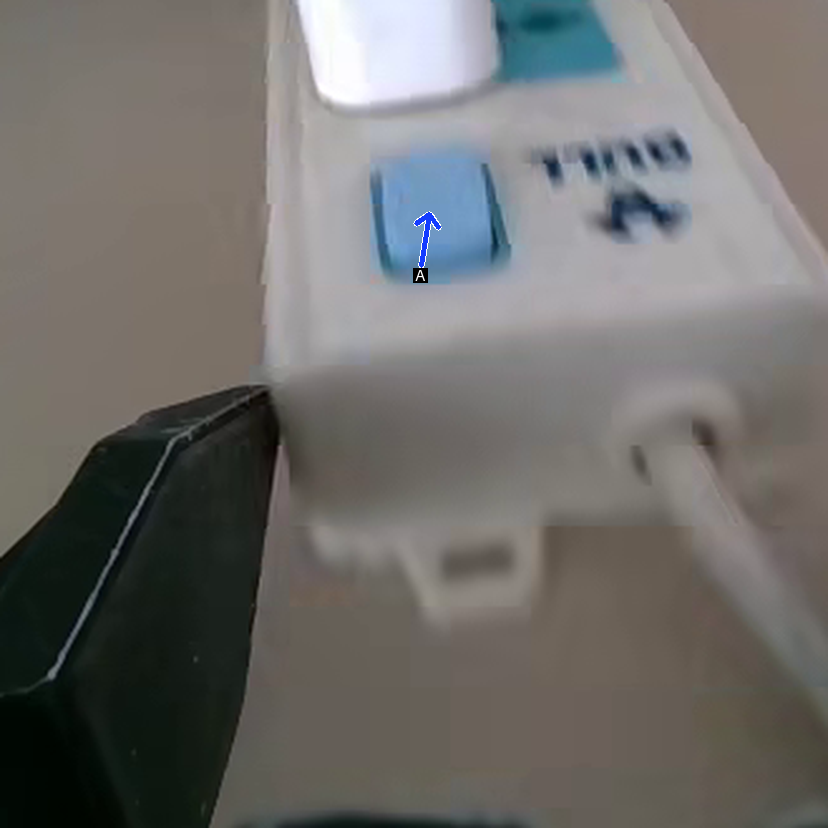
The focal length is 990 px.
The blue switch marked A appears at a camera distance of 4 inches.
